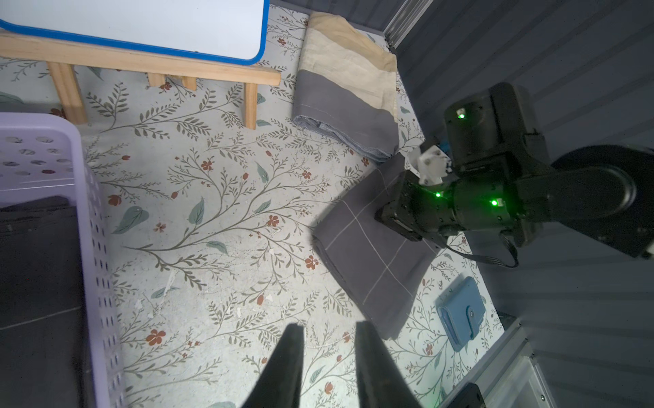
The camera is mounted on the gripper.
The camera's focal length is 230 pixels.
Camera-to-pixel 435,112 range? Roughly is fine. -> Estimated at 58cm.
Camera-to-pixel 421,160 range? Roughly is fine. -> Estimated at 34cm.
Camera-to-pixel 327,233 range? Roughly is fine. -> Estimated at 32cm.
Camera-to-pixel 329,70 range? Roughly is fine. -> Estimated at 43cm.
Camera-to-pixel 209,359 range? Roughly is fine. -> Estimated at 23cm.
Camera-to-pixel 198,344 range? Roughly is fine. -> Estimated at 23cm.
